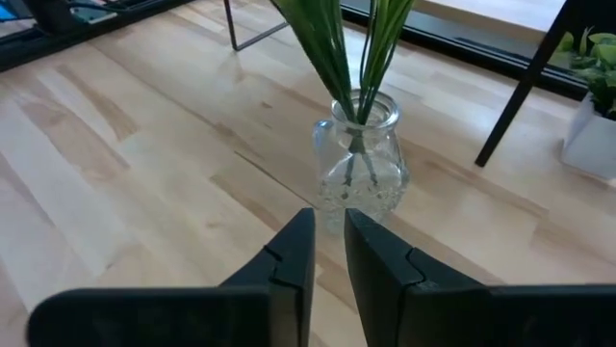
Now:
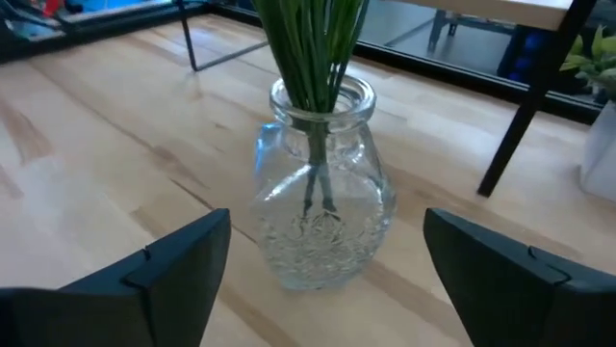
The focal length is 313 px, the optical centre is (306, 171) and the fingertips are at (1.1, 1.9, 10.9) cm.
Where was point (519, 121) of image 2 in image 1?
[514, 101]
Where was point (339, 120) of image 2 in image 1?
[375, 130]
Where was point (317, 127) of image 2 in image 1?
[360, 132]
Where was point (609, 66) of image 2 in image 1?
[587, 66]
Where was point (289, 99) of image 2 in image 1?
[344, 114]
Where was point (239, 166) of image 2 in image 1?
[286, 140]
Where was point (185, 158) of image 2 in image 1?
[242, 134]
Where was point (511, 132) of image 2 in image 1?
[507, 110]
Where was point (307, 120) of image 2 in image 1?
[355, 129]
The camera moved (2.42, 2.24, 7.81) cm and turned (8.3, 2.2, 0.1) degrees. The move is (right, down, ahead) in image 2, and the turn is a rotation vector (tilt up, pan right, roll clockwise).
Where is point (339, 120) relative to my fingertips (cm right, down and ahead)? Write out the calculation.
Same point in image 1: (375, 130)
Lens distortion: small
Without the rotation = (375, 130) rotated by (-8.3, -2.2, -0.1) degrees = (362, 176)
Parallax in y = 176 - 120 = 56 px
Pixels from centre = 176 - 171 = 5 px
Depth = (focal length × move down - pixels from centre × move ahead) / parallax = (313 × 2.24 - 5 × 7.81) / 56 = (701.12 - 39.05) / 56 = 662.07 / 56 = 11.8 cm
Right of the camera = (x - centre x) × depth / focal length = (339 - 306) × 11.8 / 313 = 1.2 cm
Down from the camera = (y - centre y) × depth / focal length = (120 - 171) × 11.8 / 313 = -1.9 cm
From the fingertips = (right, down, depth) - fingertips = (1.2, -1.9, 11.8) - (1.1, 1.9, 10.9) = (0.1, -3.8, 0.9) cm
Between the fingers? no
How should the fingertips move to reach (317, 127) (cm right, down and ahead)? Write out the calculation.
Same point in image 1: (360, 132)
Lens distortion: small
Without the rotation = (360, 132) rotated by (-8.3, -2.2, -0.1) degrees = (347, 178)
Parallax in y = 178 - 127 = 51 px
Pixels from centre = 178 - 171 = 7 px
Depth = (focal length × move down - pixels from centre × move ahead) / parallax = (313 × 2.24 - 7 × 7.81) / 51 = (701.12 - 54.67) / 51 = 646.45 / 51 = 12.7 cm
Right of the camera = (x - centre x) × depth / focal length = (317 - 306) × 12.7 / 313 = 0.4 cm
Down from the camera = (y - centre y) × depth / focal length = (127 - 171) × 12.7 / 313 = -1.8 cm
From the fingertips = (right, down, depth) - fingertips = (0.4, -1.8, 12.7) - (1.1, 1.9, 10.9) = (-0.7, -3.7, 1.8) cm
Between the fingers? no
